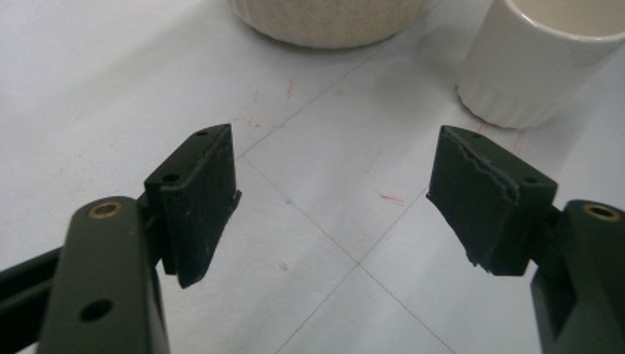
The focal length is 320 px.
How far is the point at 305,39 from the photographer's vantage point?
8.56 inches

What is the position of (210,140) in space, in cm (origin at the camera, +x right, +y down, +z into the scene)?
(-3.1, -1.1, 9.7)

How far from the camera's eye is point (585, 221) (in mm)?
69

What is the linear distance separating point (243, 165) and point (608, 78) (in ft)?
0.843

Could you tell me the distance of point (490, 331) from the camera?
146 millimetres

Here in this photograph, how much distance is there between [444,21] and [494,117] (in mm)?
108

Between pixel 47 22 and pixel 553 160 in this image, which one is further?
pixel 47 22

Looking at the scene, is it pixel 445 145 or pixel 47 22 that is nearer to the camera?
pixel 445 145

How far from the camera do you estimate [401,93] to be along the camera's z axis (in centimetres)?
21.8

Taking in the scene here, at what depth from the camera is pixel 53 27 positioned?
25.4 centimetres

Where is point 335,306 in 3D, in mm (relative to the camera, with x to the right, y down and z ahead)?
(11, 61, 151)

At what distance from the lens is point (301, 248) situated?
165 millimetres

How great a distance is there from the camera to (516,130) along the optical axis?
202 millimetres

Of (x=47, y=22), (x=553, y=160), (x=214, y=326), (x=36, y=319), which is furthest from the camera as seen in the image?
(x=47, y=22)

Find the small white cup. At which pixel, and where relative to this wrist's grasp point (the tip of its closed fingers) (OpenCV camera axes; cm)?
(544,59), offset (10.7, -5.2, 4.5)

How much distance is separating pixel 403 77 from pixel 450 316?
6.13 inches

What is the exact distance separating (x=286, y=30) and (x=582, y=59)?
6.45 inches

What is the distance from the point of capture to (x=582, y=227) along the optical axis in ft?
0.223
